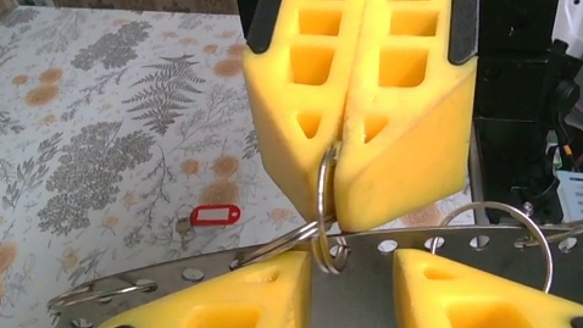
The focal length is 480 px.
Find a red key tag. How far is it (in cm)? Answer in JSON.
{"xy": [220, 215], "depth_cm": 46.4}
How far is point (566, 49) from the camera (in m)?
0.407
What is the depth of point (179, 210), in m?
0.472
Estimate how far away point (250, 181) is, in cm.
49.8
